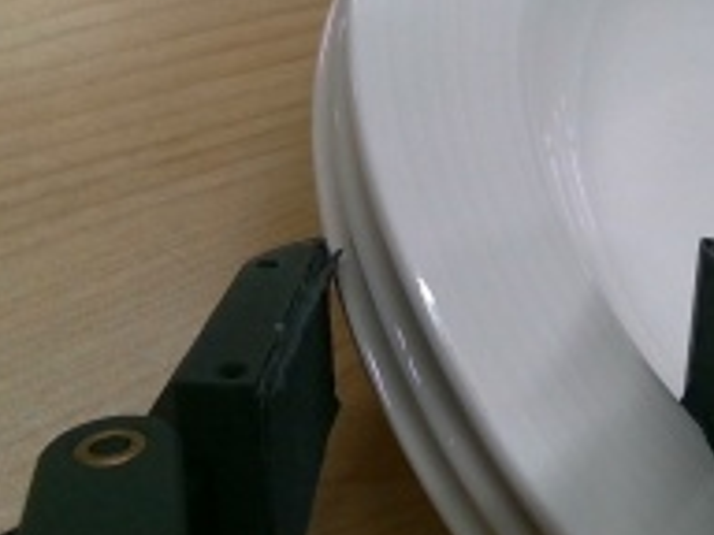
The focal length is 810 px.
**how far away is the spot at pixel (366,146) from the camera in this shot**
91 mm

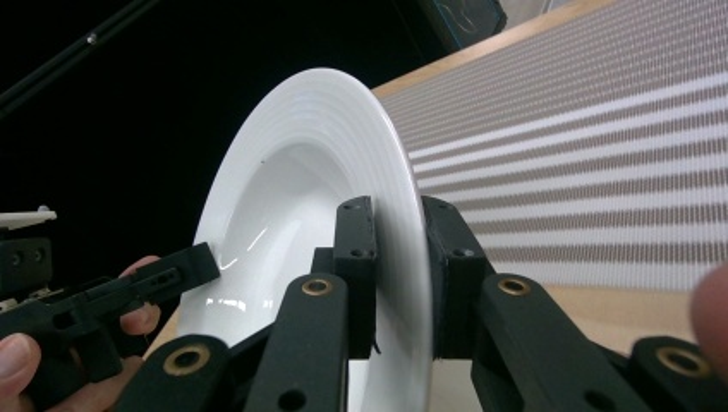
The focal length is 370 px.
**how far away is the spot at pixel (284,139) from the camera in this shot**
181 mm

